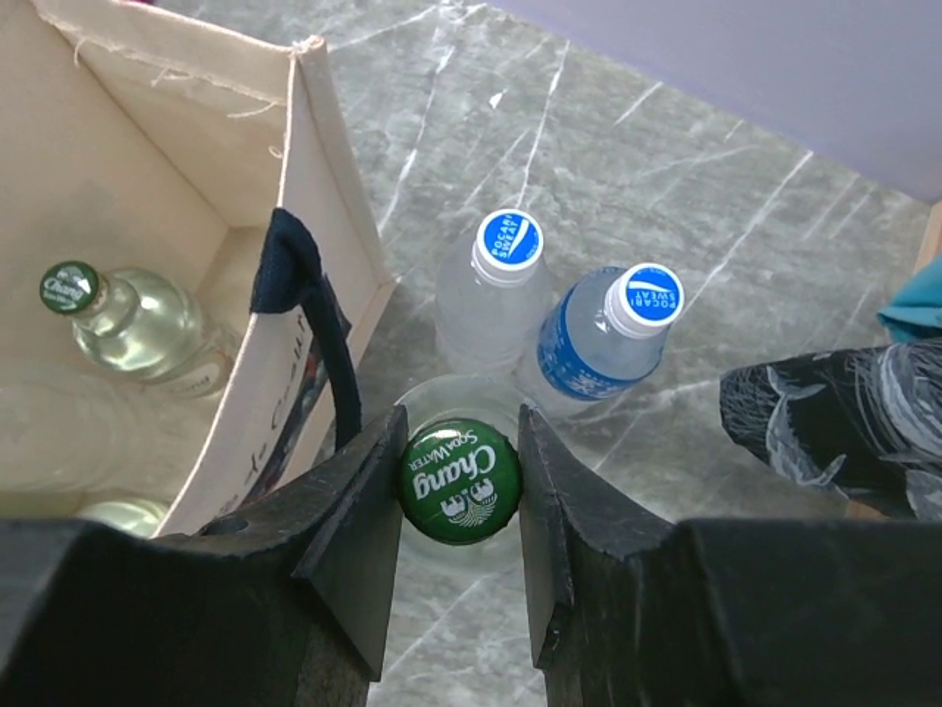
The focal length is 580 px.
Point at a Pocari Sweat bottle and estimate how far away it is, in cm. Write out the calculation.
Pixel: (599, 342)
Endpoints: (564, 298), (643, 378)
Size in the image = √((643 - 564)² + (378 - 298)²) = 112 px
Actual size ≈ 5.7 cm
Distance from the camera = focal length × actual size / size in the image = 580 × 5.7 / 112 = 29.5 cm
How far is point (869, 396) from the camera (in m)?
0.230
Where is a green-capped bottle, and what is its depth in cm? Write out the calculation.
Pixel: (142, 327)
Endpoints: (116, 372), (157, 276)
Size in the image = √((157 - 116)² + (372 - 276)²) = 104 px
Actual size ≈ 5.8 cm
Distance from the camera = focal length × actual size / size in the image = 580 × 5.8 / 104 = 32.3 cm
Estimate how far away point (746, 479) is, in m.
0.446
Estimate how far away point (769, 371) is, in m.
0.287
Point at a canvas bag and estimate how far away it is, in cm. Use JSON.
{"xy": [162, 128], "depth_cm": 30.8}
